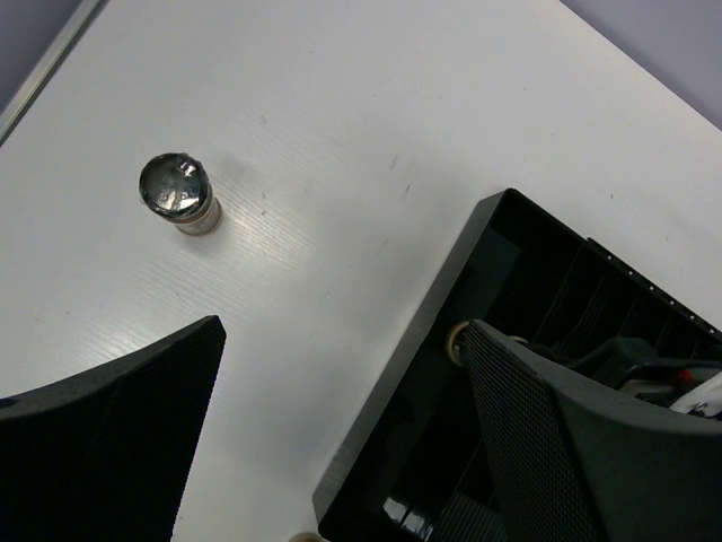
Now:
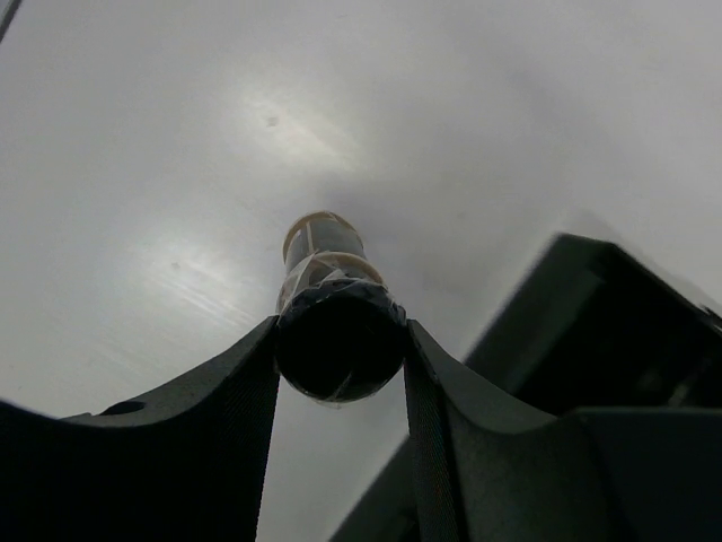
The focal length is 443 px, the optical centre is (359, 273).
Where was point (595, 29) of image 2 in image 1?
[501, 64]
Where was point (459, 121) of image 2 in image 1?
[414, 120]
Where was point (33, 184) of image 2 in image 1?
[85, 157]
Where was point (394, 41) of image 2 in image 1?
[364, 65]
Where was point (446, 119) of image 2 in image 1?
[404, 118]
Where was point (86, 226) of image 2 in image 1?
[125, 191]
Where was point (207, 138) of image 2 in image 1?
[227, 126]
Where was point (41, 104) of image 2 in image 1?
[100, 98]
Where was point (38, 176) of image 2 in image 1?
[91, 151]
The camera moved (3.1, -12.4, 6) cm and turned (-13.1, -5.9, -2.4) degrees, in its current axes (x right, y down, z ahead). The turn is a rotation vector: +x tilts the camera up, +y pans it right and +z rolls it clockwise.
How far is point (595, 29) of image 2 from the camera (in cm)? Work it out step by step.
Same point in image 1: (501, 64)
Lens distortion: small
With the camera's turn undone = (501, 64) rotated by (13.1, 5.9, 2.4) degrees = (593, -83)
Parallax in y = -83 - 29 = -112 px
Pixels from centre = -83 - 273 = -356 px
Depth = (focal length * move down - pixels from centre * move ahead) / parallax = (443 * (-12.4) - (-356) * 6) / (-112) = (-5493.2 - (-2136)) / (-112) = -3357.2 / (-112) = 30.0 cm
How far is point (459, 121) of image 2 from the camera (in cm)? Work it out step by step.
Same point in image 1: (414, 120)
Lens distortion: small
With the camera's turn undone = (414, 120) rotated by (13.1, 5.9, 2.4) degrees = (480, -6)
Parallax in y = -6 - 121 = -127 px
Pixels from centre = -6 - 273 = -279 px
Depth = (focal length * move down - pixels from centre * move ahead) / parallax = (443 * (-12.4) - (-279) * 6) / (-127) = (-5493.2 - (-1674)) / (-127) = -3819.2 / (-127) = 30.1 cm
